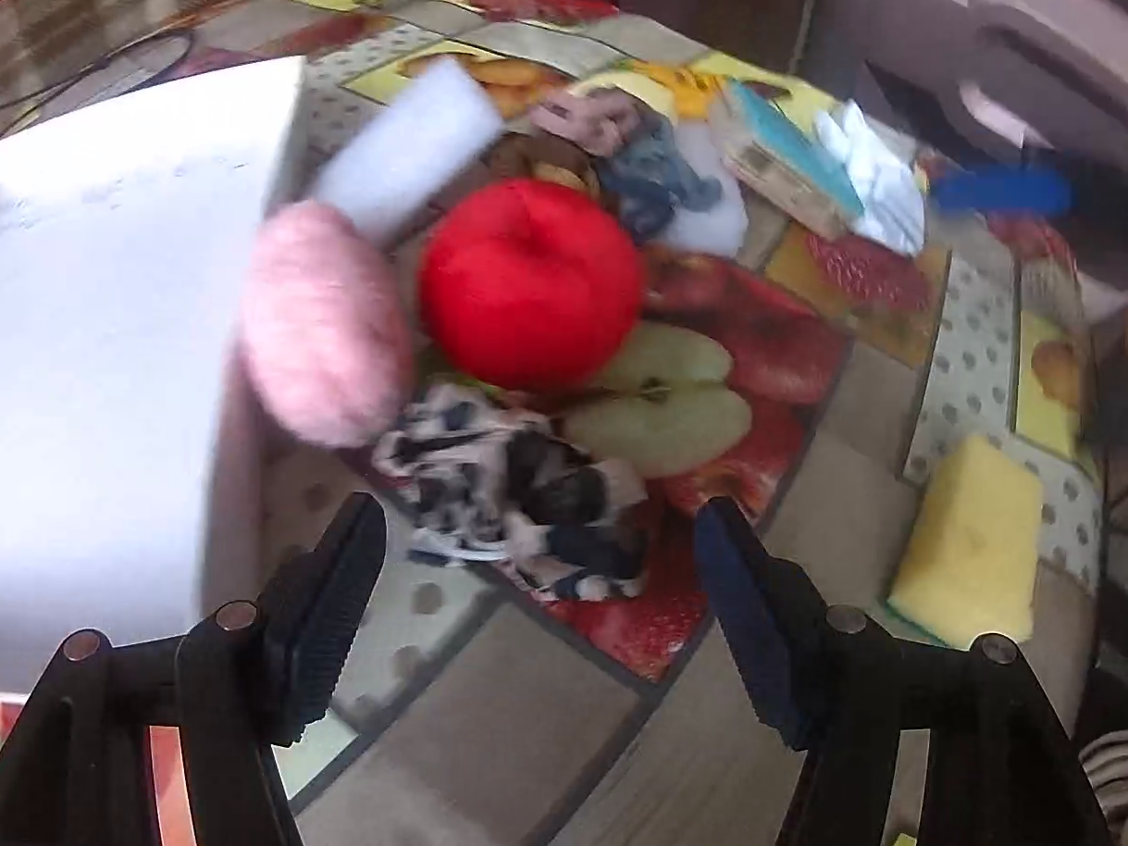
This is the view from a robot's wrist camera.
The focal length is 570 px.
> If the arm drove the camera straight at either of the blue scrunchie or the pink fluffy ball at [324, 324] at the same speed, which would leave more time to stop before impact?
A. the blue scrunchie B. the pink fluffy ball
A. the blue scrunchie
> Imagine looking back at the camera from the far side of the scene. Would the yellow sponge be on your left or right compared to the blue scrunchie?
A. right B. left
B. left
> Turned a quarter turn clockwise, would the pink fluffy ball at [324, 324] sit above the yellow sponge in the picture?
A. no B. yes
B. yes
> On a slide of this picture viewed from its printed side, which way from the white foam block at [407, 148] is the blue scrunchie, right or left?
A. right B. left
A. right
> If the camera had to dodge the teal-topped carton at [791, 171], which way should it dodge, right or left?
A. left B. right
A. left
